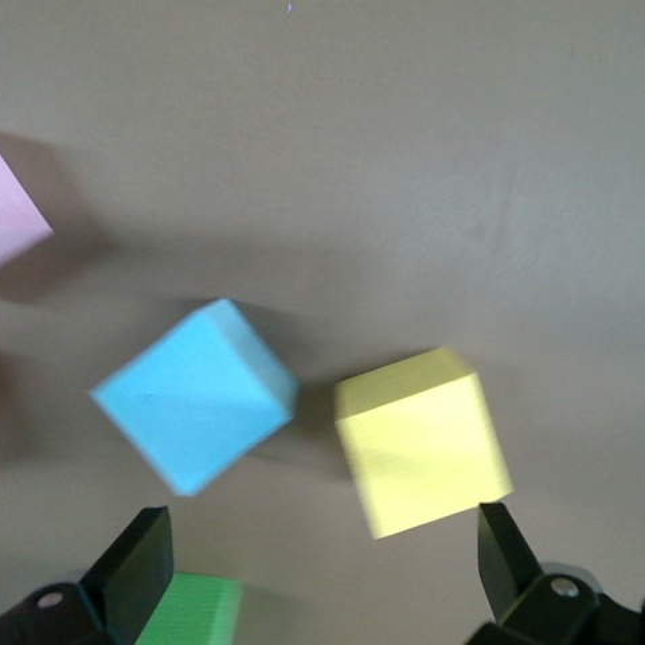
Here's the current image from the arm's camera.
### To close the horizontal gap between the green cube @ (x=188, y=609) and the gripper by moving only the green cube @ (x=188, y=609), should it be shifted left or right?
right

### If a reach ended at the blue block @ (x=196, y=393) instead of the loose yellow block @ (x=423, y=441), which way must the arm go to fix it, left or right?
right

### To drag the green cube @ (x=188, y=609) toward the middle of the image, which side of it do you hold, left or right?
right

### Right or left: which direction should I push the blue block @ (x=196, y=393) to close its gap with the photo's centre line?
right

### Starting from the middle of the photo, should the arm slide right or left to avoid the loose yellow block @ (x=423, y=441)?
left

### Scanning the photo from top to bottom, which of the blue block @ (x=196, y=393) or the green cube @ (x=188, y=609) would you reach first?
the blue block

